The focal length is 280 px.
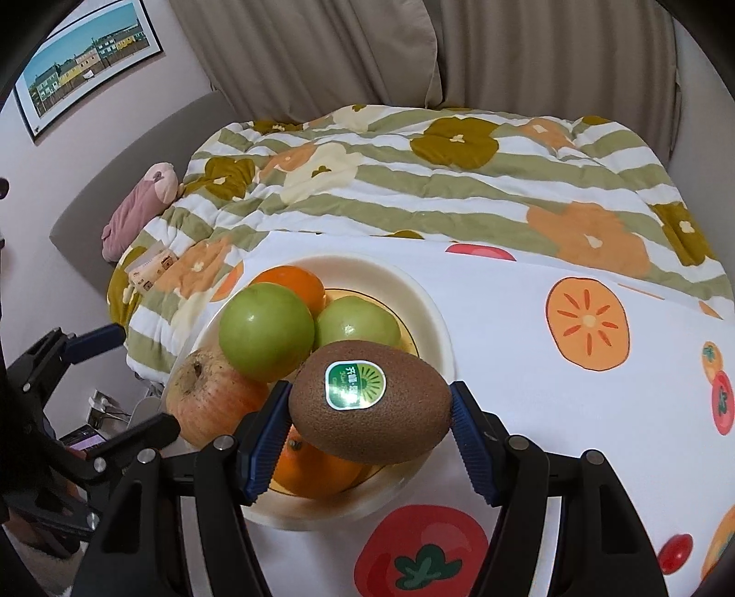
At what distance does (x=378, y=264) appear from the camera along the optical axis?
0.199 m

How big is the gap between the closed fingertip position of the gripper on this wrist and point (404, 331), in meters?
0.070

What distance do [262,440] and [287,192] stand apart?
30.45 inches

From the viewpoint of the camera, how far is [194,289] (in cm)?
59.3

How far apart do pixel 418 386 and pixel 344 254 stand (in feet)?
0.465

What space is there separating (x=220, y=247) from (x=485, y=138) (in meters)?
0.760

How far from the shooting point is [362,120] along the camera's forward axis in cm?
88.1

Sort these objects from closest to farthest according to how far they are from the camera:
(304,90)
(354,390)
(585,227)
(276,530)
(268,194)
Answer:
(354,390) → (276,530) → (585,227) → (268,194) → (304,90)

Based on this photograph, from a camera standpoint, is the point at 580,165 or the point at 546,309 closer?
the point at 546,309

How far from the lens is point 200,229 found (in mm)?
720

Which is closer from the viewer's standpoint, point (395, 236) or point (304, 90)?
point (395, 236)

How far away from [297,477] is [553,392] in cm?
16.2

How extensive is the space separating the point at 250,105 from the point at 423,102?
89.3 centimetres

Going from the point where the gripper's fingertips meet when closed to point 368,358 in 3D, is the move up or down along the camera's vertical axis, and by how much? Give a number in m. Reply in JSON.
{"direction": "up", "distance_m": 0.021}

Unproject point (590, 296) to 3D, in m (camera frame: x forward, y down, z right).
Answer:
(0.177, -0.014, 0.181)

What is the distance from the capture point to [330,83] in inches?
35.32

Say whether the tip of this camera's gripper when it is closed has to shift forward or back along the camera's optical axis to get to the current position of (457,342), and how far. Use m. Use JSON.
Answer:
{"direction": "forward", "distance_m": 0.059}

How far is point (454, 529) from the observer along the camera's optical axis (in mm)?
123

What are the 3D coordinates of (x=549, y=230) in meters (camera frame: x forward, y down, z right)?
(0.431, -0.156, 0.338)

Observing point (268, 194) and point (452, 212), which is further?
point (268, 194)

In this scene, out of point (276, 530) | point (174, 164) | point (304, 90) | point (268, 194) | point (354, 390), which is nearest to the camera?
point (354, 390)

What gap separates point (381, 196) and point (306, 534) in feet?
2.081

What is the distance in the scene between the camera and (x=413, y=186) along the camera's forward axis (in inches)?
23.69

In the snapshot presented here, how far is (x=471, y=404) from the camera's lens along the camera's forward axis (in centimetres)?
9.4

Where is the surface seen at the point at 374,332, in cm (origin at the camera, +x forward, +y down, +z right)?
(15.1, 1.0, 0.3)

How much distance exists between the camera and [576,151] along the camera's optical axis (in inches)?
21.89

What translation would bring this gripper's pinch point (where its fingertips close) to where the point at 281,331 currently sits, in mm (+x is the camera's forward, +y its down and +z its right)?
(1, -28, -42)
